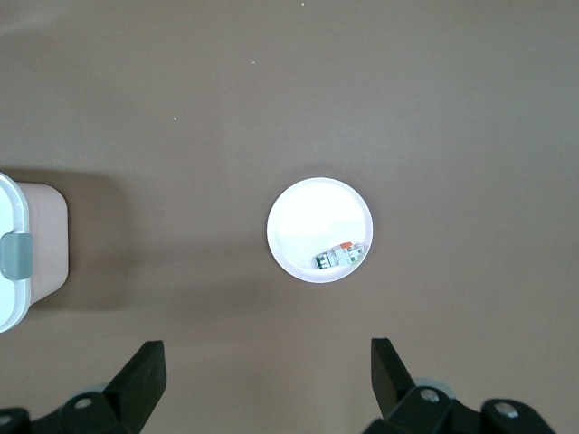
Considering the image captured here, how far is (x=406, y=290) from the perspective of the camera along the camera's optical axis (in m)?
0.64

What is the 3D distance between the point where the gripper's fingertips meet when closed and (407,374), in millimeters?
68

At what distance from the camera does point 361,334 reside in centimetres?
64.6

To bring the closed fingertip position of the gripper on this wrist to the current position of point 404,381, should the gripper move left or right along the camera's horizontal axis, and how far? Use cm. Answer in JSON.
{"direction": "right", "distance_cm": 4.8}

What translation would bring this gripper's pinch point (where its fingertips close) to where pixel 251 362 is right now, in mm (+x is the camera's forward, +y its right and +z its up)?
(491, -65, -210)

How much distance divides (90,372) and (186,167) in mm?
435

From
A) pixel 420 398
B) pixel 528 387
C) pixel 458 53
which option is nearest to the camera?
pixel 420 398

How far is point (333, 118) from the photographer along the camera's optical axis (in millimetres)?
609

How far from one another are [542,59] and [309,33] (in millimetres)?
400

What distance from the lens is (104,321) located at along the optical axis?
0.65 metres

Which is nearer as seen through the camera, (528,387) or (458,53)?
(458,53)

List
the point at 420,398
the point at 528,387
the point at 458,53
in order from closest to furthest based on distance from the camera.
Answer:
the point at 420,398 < the point at 458,53 < the point at 528,387

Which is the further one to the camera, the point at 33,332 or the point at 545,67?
the point at 33,332

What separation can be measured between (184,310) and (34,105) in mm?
452

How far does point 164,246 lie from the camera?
0.64m

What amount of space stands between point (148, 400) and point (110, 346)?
2.037 feet

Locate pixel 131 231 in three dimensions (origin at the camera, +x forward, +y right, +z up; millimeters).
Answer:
(634, -291, -23)

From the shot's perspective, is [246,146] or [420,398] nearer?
[420,398]

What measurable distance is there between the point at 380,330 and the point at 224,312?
0.948ft

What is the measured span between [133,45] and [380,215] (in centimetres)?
52.4

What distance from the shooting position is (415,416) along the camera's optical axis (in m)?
0.10

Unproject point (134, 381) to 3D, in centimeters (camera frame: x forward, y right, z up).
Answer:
(12.0, -5.4, -5.6)

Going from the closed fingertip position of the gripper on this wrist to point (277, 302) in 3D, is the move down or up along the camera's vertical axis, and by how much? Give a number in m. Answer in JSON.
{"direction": "down", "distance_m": 0.094}

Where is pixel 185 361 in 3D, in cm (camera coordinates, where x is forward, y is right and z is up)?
(65.6, -19.9, -26.9)

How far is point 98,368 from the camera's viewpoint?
2.166 ft

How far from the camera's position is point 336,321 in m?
0.64

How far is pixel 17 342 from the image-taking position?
2.156ft
